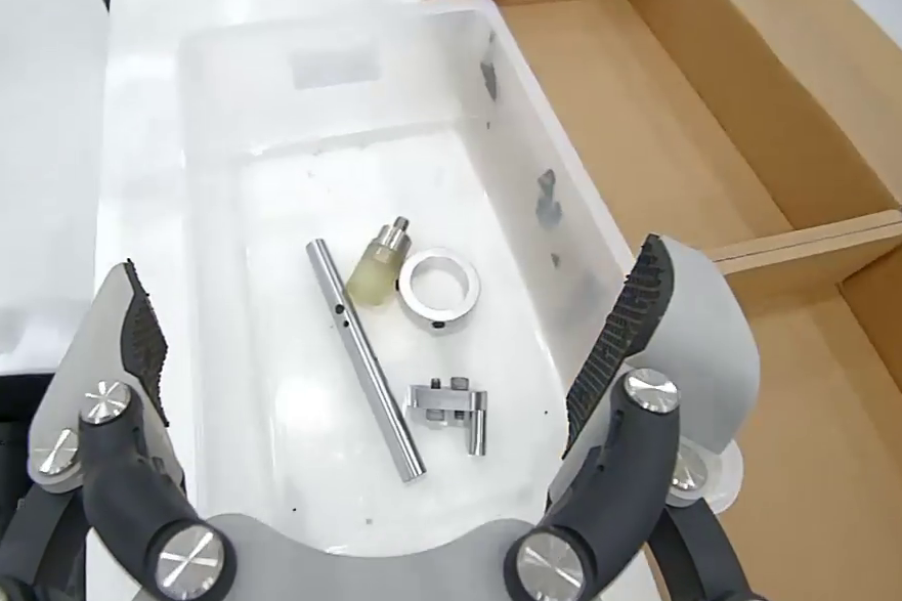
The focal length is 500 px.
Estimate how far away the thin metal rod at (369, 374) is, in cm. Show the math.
Physical size ≈ 15.3 cm
Opposite edges: (311, 240), (415, 478)
Size in the image = √((415 - 311)² + (478 - 240)²) = 260 px
Distance from the camera = focal length · physical size / size in the image = 500 · 15.3 / 260 = 29.4 cm
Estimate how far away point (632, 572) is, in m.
0.238
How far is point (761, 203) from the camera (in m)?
0.359
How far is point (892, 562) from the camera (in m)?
0.239
